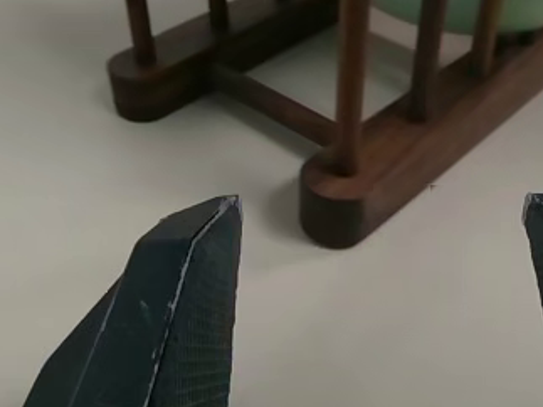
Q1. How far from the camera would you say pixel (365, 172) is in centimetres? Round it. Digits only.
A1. 19

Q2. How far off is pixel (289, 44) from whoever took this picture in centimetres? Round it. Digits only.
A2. 29

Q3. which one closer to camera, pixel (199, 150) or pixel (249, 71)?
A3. pixel (199, 150)

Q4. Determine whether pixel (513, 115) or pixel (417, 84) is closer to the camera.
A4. pixel (417, 84)

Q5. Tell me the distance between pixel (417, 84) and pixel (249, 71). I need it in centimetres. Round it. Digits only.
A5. 9

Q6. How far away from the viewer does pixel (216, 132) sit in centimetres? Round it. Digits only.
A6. 24

